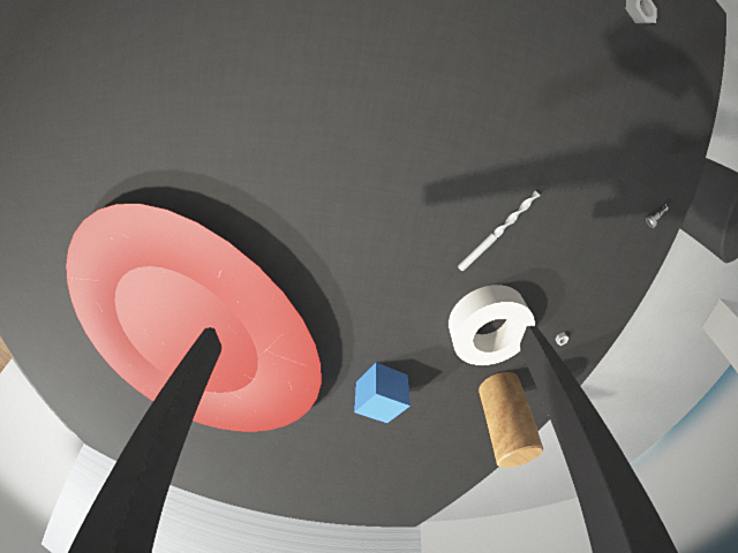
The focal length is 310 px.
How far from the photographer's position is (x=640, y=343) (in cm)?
133.9

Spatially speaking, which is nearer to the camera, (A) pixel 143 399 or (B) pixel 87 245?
(B) pixel 87 245

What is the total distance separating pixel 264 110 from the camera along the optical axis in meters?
0.137

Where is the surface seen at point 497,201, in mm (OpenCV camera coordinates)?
(74, -43, 162)

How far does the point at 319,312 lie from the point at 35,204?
0.296 meters

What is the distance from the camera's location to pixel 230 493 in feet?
1.654

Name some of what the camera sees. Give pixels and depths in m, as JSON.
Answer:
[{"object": "bolt", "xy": [655, 216], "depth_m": 0.151}, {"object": "cube", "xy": [382, 393], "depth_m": 0.212}, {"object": "cylinder", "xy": [510, 421], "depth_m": 0.200}, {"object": "nut", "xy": [562, 339], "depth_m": 0.220}, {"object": "plate", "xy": [180, 292], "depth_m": 0.197}]

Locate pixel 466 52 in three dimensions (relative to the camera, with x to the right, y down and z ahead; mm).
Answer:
(48, -111, 119)

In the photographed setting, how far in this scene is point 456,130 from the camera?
5.58 inches

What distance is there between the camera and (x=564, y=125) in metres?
0.134

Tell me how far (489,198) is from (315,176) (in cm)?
9.8

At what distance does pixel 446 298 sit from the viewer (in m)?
0.200

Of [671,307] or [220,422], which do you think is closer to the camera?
[220,422]

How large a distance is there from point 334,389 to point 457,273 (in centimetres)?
14.9

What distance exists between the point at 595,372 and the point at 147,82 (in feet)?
7.024

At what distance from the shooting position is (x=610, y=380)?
4.989 feet

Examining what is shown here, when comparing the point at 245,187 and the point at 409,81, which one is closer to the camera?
the point at 409,81

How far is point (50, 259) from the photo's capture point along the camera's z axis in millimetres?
189
